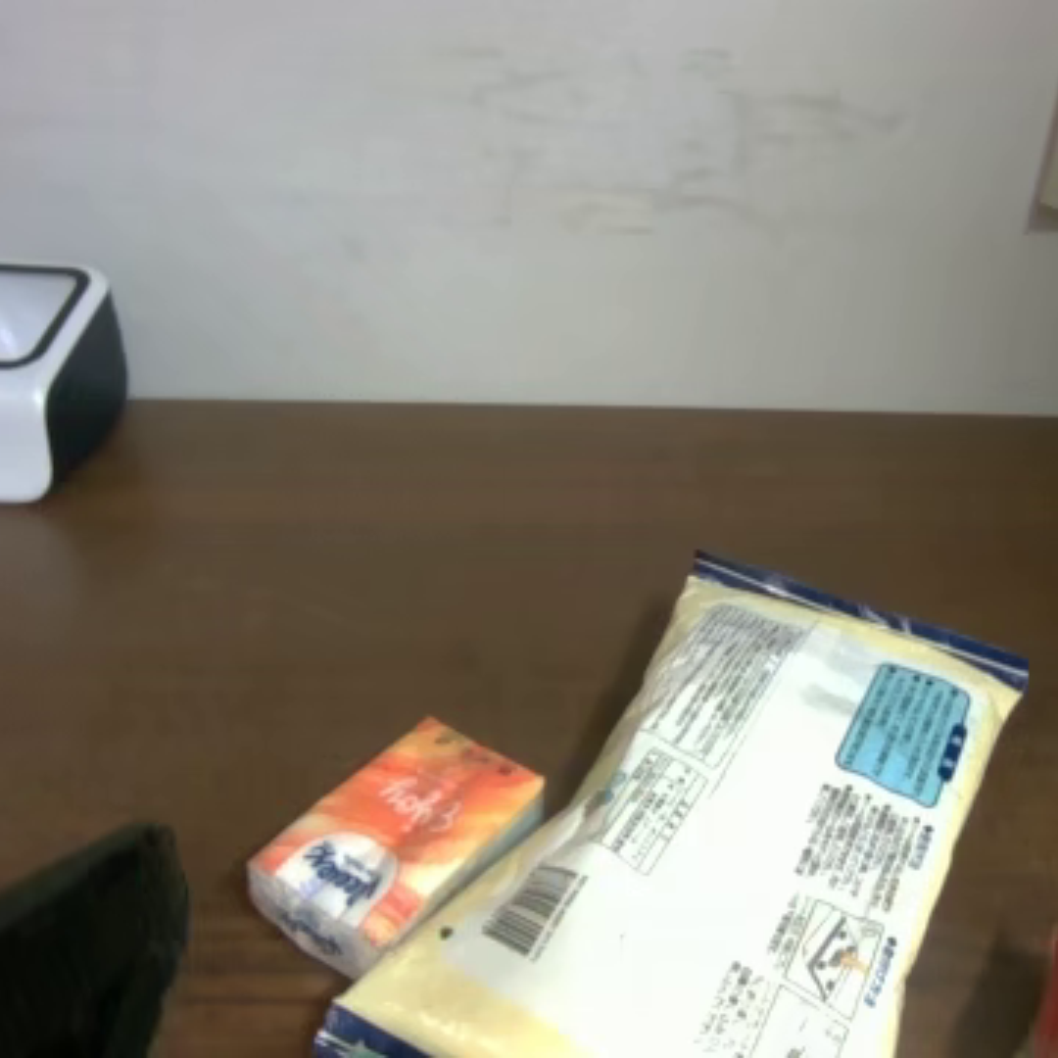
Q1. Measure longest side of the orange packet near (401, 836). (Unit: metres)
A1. Approximately 0.076 m.

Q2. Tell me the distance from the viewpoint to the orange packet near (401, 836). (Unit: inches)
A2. Roughly 10.9 in.

